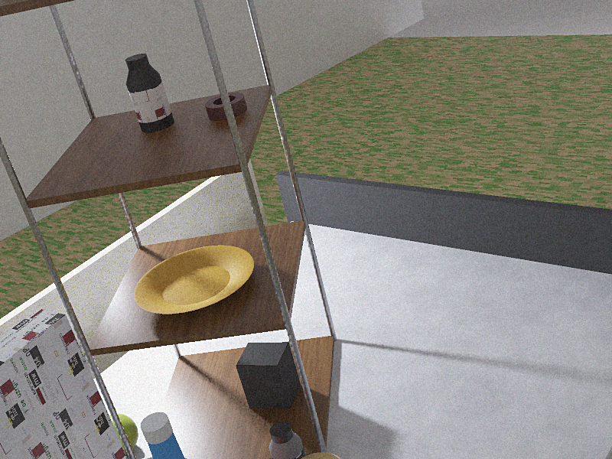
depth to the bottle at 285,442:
3.6ft
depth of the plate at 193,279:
4.0ft
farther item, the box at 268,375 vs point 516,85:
point 516,85
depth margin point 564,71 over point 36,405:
11.3ft
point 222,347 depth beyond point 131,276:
0.7ft
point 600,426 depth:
3.7ft
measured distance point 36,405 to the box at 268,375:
1.1ft
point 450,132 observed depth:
13.5ft
